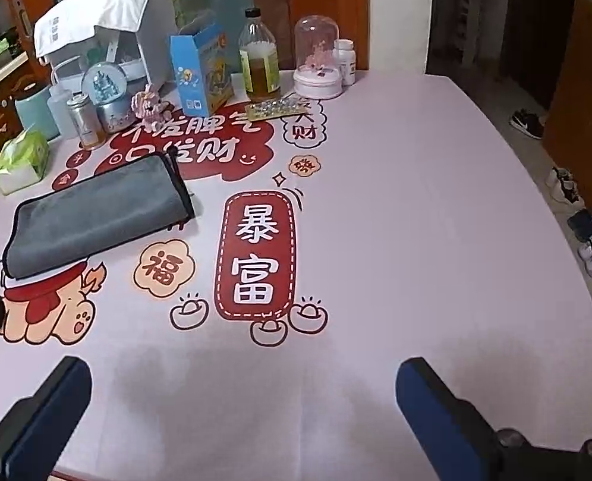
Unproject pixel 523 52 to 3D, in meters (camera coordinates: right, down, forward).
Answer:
(2.115, -1.670, 2.482)

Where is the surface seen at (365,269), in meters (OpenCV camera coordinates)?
(0.084, 0.035, 0.436)

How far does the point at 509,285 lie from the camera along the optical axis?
0.414m

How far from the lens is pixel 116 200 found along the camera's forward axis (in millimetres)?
506

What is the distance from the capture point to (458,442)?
0.255ft

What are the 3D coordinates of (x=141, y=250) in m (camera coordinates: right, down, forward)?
(-0.207, 0.012, 0.460)

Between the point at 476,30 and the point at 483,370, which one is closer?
the point at 483,370

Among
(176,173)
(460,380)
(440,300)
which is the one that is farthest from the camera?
(176,173)

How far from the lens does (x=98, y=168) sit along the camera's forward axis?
23.55 inches

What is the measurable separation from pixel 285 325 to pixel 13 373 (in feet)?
1.131

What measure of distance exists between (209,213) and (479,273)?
377 millimetres

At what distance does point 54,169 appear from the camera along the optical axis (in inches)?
24.03

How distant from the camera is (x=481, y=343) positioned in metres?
0.364

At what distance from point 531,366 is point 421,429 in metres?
0.350

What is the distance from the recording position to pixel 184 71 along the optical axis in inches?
24.53

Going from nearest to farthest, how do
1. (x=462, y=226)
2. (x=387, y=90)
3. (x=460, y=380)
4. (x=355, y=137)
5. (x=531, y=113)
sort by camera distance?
(x=460, y=380) < (x=462, y=226) < (x=355, y=137) < (x=387, y=90) < (x=531, y=113)

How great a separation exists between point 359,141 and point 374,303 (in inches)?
12.92

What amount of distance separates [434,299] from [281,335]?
7.23 inches

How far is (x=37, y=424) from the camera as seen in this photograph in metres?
0.068

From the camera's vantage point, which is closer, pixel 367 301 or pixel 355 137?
pixel 367 301

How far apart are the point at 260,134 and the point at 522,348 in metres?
0.543

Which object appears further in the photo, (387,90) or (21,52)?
(21,52)

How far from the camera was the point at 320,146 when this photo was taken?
24.08 inches
